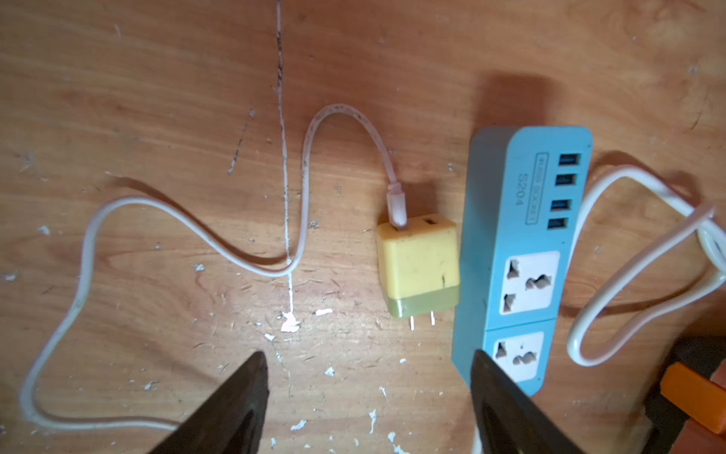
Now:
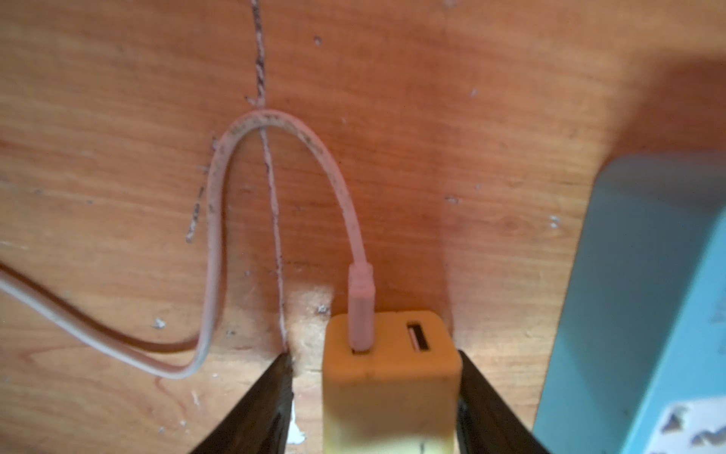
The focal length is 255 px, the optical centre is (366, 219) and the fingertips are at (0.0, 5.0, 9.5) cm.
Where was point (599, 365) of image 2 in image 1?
[478, 249]
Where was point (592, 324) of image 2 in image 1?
[474, 226]
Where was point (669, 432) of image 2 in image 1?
[511, 277]
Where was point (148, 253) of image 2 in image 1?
[202, 181]
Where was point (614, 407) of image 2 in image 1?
[482, 268]
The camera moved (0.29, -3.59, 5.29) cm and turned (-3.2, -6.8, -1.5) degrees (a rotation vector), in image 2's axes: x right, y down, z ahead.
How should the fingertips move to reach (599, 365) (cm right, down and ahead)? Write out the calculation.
In image 1: (478, 249)
Lens distortion: small
With the camera's turn undone = (478, 249) rotated by (3.2, 6.8, 1.5) degrees = (515, 240)
Parallax in y = 240 − 365 = -125 px
Pixels from centre = 240 − 219 = 21 px
Depth = (focal length × move down − pixels from centre × move ahead) ÷ parallax = (255 × (-3.59) − 21 × 5.29) ÷ (-125) = (-915.45 − 111.09) ÷ (-125) = -1026.54 ÷ (-125) = 8.2 cm
Right of the camera ≈ 7.5 cm
Down from the camera ≈ 4.4 cm
From the fingertips = (right, down, depth) − fingertips = (7.5, 4.4, 8.2) − (0.0, 5.0, 9.5) = (7.5, -0.6, -1.3) cm
If I closed now, would that point be between the fingertips? no
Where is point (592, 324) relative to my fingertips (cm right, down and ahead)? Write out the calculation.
In image 1: (474, 226)
Lens distortion: small
With the camera's turn undone = (474, 226) rotated by (3.2, 6.8, 1.5) degrees = (512, 215)
Parallax in y = 215 − 324 = -109 px
Pixels from centre = 215 − 219 = -4 px
Depth = (focal length × move down − pixels from centre × move ahead) ÷ parallax = (255 × (-3.59) − (-4) × 5.29) ÷ (-109) = (-915.45 − (-21.16)) ÷ (-109) = -894.29 ÷ (-109) = 8.2 cm
Right of the camera ≈ 7.3 cm
Down from the camera ≈ 3.2 cm
From the fingertips = (right, down, depth) − fingertips = (7.3, 3.2, 8.2) − (0.0, 5.0, 9.5) = (7.3, -1.8, -1.3) cm
If I closed now, would that point be between the fingertips? no
